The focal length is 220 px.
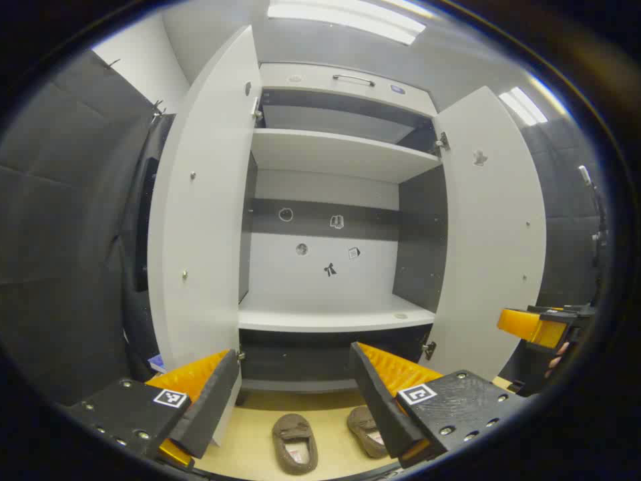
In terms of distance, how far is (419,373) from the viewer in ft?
0.296

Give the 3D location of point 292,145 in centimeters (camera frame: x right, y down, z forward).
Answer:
(-6.0, -25.9, 46.2)

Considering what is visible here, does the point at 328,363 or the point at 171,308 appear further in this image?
the point at 328,363

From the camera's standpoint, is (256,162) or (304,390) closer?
(304,390)

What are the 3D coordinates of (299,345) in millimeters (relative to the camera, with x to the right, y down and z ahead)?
(-52, 359, 573)

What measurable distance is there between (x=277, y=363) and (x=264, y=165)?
636 millimetres

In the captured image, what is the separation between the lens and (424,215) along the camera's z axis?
523 millimetres

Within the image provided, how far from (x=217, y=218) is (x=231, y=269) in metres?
0.117

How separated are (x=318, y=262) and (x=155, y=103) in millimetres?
1856

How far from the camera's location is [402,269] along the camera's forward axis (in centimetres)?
60.7

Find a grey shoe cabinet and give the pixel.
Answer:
(338,154)

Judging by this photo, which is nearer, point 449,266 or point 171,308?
point 171,308

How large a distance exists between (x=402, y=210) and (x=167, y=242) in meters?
0.646

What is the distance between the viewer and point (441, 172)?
45.3 cm

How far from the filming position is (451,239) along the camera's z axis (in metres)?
0.411

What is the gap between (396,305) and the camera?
19.87 inches

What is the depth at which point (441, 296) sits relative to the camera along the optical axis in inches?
16.35

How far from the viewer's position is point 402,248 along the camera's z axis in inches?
24.54
